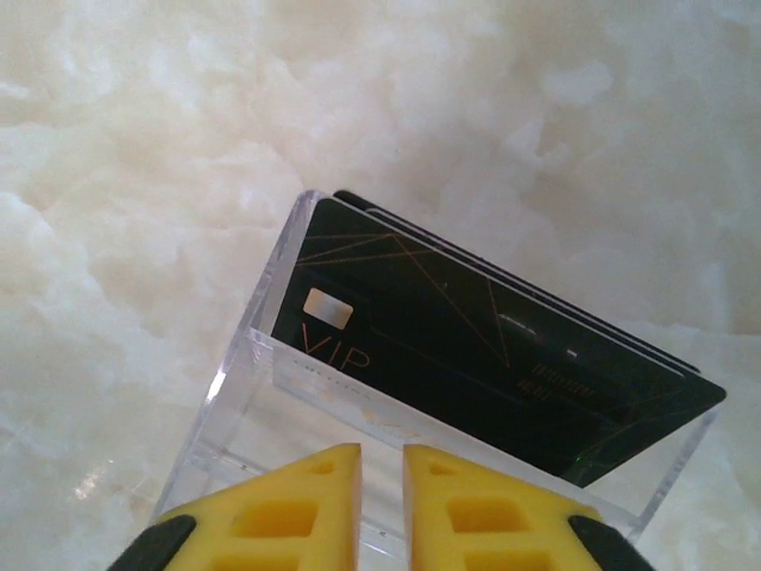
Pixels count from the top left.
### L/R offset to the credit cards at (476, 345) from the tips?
Looks like 2.1 cm right.

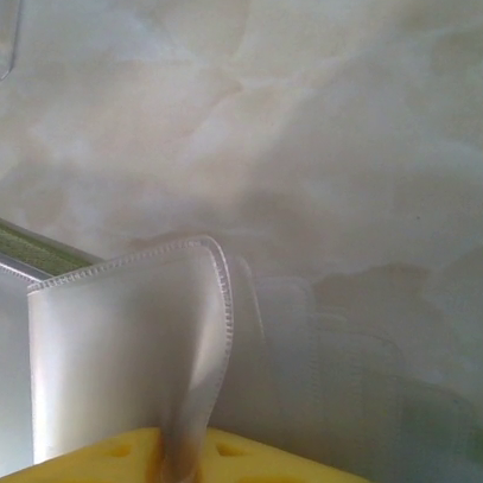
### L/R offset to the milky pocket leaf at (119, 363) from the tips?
Looks like 1.3 cm left.

